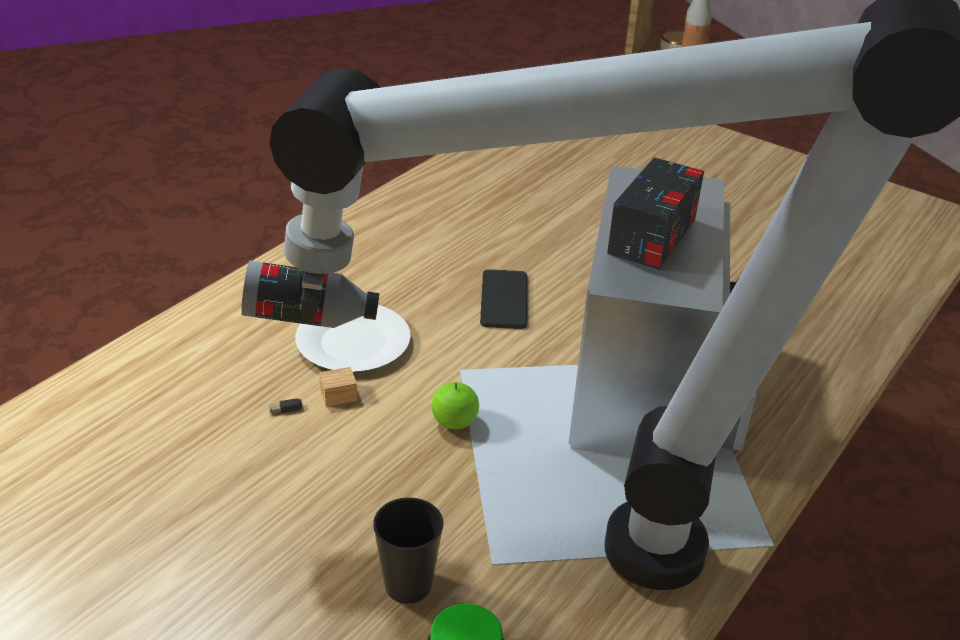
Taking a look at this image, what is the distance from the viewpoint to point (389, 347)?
1.520 m

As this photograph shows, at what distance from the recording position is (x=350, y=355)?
151.0 cm

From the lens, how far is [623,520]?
4.054 ft

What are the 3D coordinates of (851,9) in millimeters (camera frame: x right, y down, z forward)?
(1368, -1143, 3944)

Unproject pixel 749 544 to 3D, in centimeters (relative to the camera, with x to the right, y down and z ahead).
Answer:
(31.7, 26.4, 126.1)

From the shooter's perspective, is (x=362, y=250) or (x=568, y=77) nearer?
(x=568, y=77)

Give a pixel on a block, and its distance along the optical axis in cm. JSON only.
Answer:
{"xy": [338, 386], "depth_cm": 141.4}

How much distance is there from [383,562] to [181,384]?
0.466 meters

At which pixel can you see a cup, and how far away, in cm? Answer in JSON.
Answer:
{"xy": [408, 531], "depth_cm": 118.3}

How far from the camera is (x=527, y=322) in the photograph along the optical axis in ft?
5.203

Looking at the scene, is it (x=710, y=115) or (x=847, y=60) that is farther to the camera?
(x=710, y=115)

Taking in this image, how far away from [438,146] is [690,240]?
471 millimetres

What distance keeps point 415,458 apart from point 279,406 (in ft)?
0.655

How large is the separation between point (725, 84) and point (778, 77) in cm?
4.2

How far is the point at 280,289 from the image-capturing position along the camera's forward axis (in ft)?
3.715

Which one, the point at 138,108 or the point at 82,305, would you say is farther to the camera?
the point at 138,108

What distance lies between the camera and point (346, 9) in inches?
181.21

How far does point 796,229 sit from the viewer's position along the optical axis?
93.1 cm

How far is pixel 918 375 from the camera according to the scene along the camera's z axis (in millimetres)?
2740
